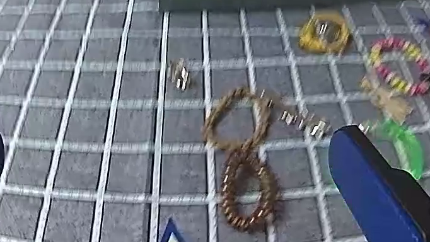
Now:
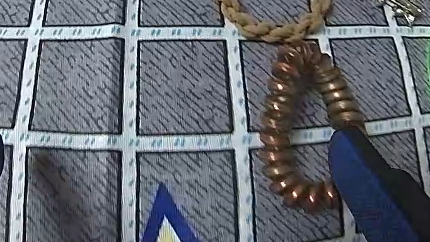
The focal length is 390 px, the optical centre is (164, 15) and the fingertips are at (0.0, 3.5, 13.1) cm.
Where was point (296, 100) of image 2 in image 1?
[243, 180]
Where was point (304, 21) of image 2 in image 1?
[249, 140]
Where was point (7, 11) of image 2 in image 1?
[92, 136]
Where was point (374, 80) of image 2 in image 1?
[291, 169]
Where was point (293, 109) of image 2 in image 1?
[241, 184]
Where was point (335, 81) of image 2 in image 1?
[266, 170]
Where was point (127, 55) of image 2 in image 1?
[155, 158]
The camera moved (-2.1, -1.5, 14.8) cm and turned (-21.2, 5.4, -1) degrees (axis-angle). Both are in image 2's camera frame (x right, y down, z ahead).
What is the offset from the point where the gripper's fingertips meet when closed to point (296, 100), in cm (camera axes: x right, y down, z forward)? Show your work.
In image 1: (243, 180)
Lens distortion: large, but it mostly cancels out here
With the camera's turn undone = (243, 180) rotated by (21.2, -5.4, 1) degrees = (199, 27)
Shift in x = 199 − 296 = -97 px
Pixels from centre = 199 − 164 = 35 px
Depth = (focal length × move right − pixels from centre × move ahead) ÷ shift = (390 × (-2.1) − 35 × 14.8) ÷ (-97) = (-819 − 518) ÷ (-97) = -1337 ÷ (-97) = 13.8 cm
Right of the camera ≈ 5.0 cm
Down from the camera ≈ 3.2 cm
From the fingertips = (right, down, depth) − fingertips = (5.0, 3.2, 13.8) − (0.0, 3.5, 13.1) = (5.0, -0.3, 0.7) cm
Would the fingertips close on that exact spot? maybe
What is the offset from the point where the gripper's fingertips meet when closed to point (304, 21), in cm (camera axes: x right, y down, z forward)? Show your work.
In image 1: (249, 140)
Lens distortion: small
With the camera's turn undone = (249, 140) rotated by (21.2, -5.4, 1) degrees = (207, -8)
Shift in x = 207 − 304 = -97 px
Pixels from centre = 207 − 164 = 43 px
Depth = (focal length × move right − pixels from centre × move ahead) ÷ shift = (390 × (-2.1) − 43 × 14.8) ÷ (-97) = (-819 − 636.4) ÷ (-97) = -1455.4 ÷ (-97) = 15.0 cm
Right of the camera ≈ 5.7 cm
Down from the camera ≈ 0.2 cm
From the fingertips = (right, down, depth) − fingertips = (5.7, 0.2, 15.0) − (0.0, 3.5, 13.1) = (5.7, -3.3, 1.9) cm
Would the fingertips close on that exact spot? no
